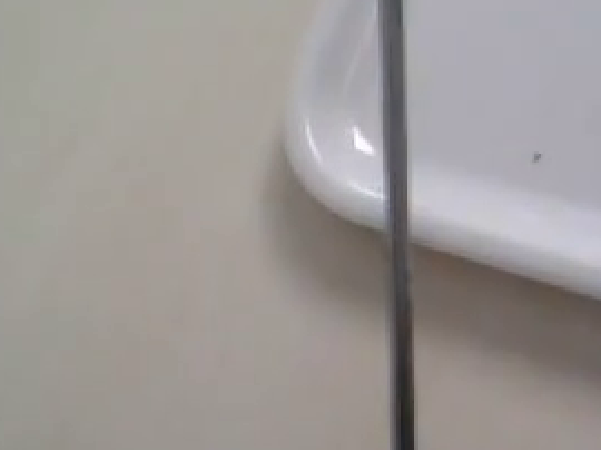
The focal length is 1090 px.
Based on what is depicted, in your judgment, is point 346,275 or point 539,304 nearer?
point 539,304

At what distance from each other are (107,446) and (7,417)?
3.1 cm

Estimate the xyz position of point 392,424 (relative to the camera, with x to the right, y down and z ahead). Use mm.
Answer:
(19, 41, 223)

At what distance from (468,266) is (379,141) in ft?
0.122

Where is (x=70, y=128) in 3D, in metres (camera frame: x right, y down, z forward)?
(-0.060, -0.025, 0.295)

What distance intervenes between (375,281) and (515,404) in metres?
0.043

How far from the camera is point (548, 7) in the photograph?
9.54 inches

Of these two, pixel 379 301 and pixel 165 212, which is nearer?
pixel 379 301

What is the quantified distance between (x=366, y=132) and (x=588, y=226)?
5.8 centimetres

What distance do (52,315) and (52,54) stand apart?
0.075m

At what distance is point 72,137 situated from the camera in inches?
11.56

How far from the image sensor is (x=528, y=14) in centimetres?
24.4

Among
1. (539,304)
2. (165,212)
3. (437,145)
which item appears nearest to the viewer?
(539,304)

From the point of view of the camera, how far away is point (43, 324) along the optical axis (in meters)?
0.276

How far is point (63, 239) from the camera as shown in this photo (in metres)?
0.283

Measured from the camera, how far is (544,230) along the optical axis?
220 millimetres

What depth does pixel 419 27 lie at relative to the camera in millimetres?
255

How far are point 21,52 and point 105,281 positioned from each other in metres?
0.078

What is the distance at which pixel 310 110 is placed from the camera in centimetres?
25.3

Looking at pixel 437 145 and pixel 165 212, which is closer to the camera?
pixel 437 145

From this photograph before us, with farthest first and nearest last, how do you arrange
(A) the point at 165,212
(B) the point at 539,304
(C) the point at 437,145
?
(A) the point at 165,212
(C) the point at 437,145
(B) the point at 539,304

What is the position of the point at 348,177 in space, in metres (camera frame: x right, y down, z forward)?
(0.011, -0.011, 0.243)

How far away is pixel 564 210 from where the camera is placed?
0.733ft
